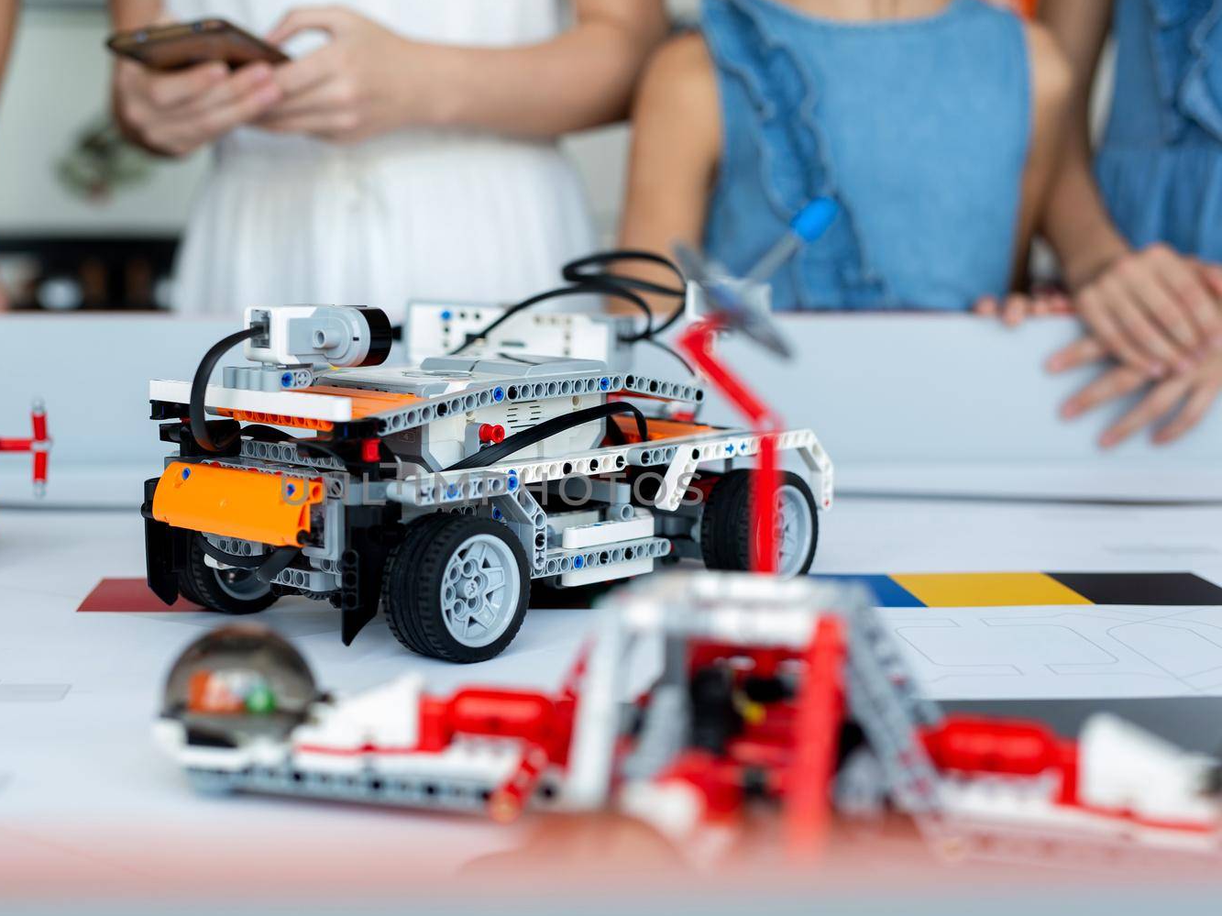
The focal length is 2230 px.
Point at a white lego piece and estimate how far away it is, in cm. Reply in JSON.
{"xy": [520, 332], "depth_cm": 114.2}
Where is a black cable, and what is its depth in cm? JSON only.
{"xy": [562, 293], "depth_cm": 111.2}
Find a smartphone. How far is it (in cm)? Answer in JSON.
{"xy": [194, 46], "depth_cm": 131.6}
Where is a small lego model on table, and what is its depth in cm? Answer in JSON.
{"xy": [448, 482], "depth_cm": 93.1}
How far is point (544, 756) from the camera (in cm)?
76.2
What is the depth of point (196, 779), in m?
0.785
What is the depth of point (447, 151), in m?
1.482
